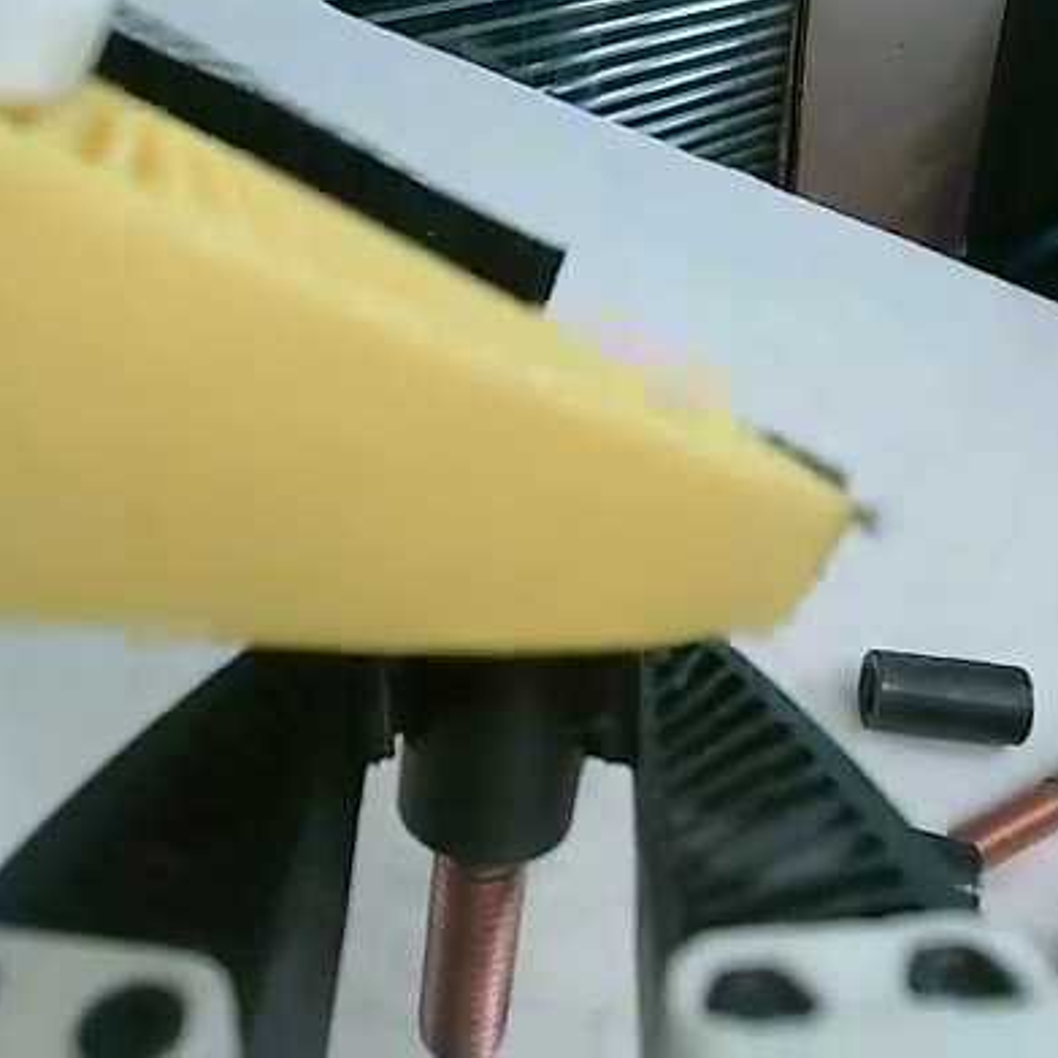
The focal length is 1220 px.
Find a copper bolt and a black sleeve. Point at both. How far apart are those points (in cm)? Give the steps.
Copper bolt: at (466, 951), depth ≈ 13.5 cm
Black sleeve: at (493, 769), depth ≈ 12.1 cm
Difference in the image plane ≈ 2.4 cm
Depth difference = 13.5 - 12.1 = 1.4 cm
Distance = √(difference in the image plane² + depth difference²) = √(2.4² + 1.4²) = 2.8 cm
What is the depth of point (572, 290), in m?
0.45
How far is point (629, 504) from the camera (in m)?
0.09
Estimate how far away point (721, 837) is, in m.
0.09
